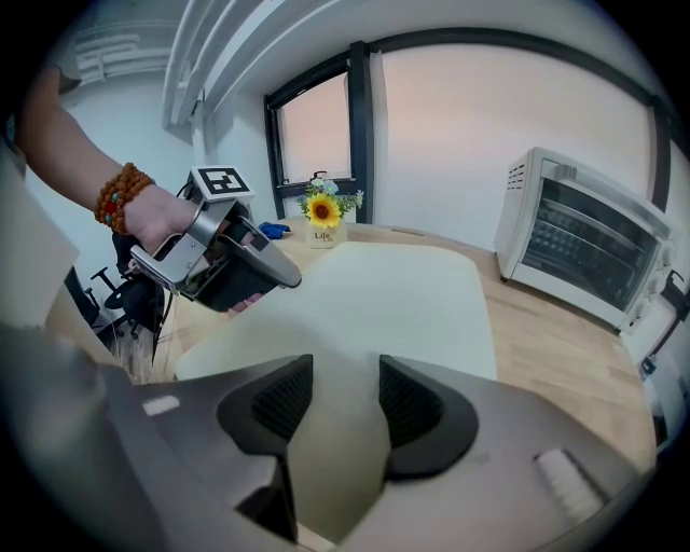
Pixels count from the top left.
Work out how far point (436, 160) is from the camera's viewpoint. I need it in cm.
=> 64 cm.
Nearer to camera: point (399, 195), or point (256, 244)?
=> Point (256, 244).
distance from point (436, 160) to point (345, 175) in cm?
=> 56 cm.
What's the depth of point (252, 264) in this frame in cm?
=> 17 cm.
